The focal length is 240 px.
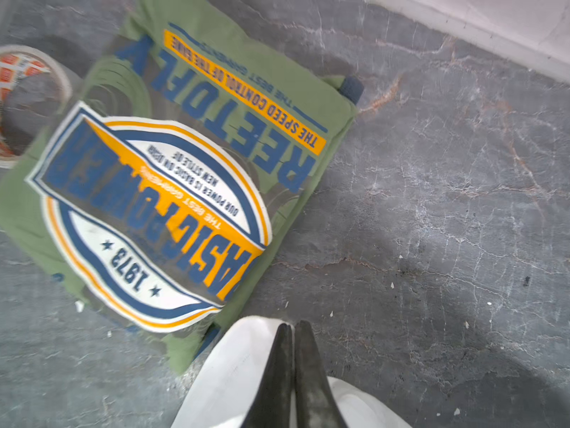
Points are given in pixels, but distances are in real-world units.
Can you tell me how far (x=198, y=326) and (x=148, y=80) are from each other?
0.172 m

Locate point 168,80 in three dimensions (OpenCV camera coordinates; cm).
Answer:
(-8.6, -9.3, 17.8)

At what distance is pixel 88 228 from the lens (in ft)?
0.567

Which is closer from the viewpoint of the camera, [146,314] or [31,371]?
[146,314]

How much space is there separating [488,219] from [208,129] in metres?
0.246

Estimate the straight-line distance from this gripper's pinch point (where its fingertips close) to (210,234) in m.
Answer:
0.101

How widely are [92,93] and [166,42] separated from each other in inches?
2.39

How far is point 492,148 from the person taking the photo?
20.6cm

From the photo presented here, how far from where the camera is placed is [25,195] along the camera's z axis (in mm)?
169

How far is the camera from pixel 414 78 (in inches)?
8.16

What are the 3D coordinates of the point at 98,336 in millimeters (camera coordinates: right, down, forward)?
(-157, 96, 213)

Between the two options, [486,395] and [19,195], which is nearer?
[19,195]

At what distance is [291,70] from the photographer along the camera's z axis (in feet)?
0.527

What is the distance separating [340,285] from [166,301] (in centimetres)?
13.5

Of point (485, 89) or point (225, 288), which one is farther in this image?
point (485, 89)

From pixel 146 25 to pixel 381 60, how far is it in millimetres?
190

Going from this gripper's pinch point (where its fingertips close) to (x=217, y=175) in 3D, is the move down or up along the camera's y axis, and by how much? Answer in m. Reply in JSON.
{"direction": "up", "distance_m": 0.073}

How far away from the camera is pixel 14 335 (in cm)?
21.4

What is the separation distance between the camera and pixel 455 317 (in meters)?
0.206

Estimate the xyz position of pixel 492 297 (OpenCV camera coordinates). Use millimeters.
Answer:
(183, 69, 205)

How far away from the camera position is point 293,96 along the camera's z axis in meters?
0.161

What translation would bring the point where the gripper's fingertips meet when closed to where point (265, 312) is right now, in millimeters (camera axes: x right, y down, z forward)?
(-20, 31, 113)

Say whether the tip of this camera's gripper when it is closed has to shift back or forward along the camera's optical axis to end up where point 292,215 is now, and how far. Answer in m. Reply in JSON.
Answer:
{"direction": "forward", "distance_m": 0.087}

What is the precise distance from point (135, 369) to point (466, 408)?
284 mm

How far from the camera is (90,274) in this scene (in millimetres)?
174
